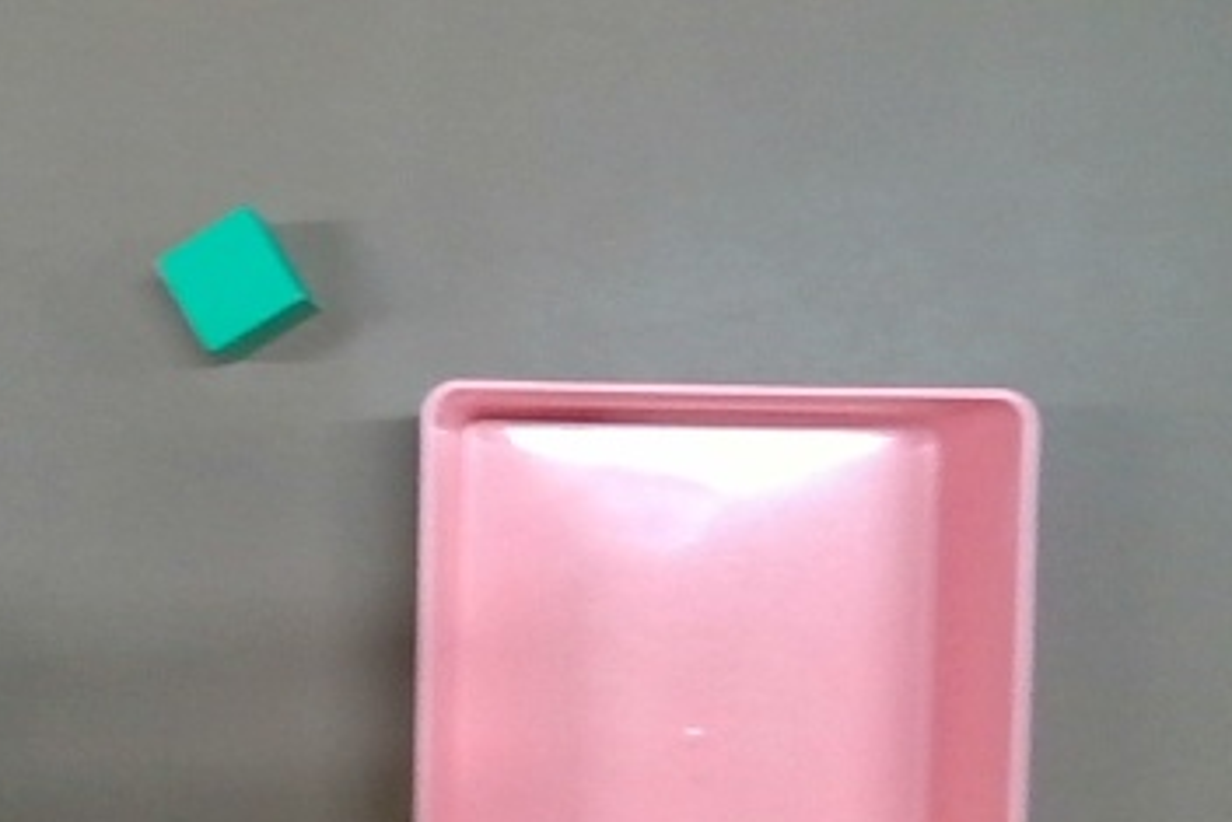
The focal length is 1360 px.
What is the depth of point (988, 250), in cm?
62.3
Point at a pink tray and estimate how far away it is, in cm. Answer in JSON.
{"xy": [722, 620], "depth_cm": 63.6}
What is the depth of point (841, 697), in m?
0.633
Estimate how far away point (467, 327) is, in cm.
64.1
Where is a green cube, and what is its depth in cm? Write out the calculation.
Position in the image: (232, 281)
Opposite edges: (203, 232), (268, 340)
Span in pixels = √((268 − 203)² + (340 − 232)²) = 126 px
Physical span ≈ 5.5 cm
Depth = focal length × physical span / span in pixels = 1360 × 5.5 / 126 = 59.4 cm
